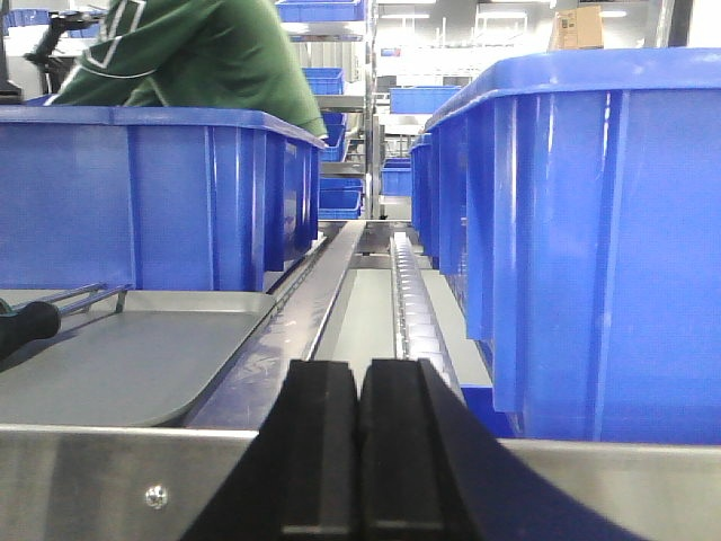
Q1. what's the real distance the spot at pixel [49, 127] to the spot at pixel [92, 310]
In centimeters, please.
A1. 15.4 cm.

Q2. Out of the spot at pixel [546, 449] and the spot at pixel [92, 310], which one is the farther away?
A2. The spot at pixel [92, 310].

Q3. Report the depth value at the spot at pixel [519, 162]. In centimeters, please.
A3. 24.9 cm.

